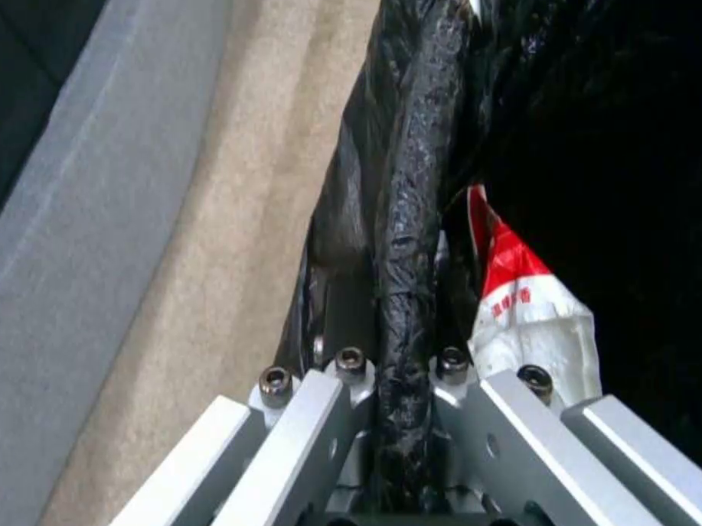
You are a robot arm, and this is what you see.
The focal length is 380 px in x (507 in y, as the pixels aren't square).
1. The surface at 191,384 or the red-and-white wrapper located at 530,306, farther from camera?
I think the surface at 191,384.
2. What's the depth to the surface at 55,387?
392 millimetres.
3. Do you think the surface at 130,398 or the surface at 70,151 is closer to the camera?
The nearer one is the surface at 70,151.
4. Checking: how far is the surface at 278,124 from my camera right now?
The camera is 582 millimetres from the surface at 278,124.
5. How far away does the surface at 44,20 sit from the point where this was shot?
It's about 336 millimetres away.
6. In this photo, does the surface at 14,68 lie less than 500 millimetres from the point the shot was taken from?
yes
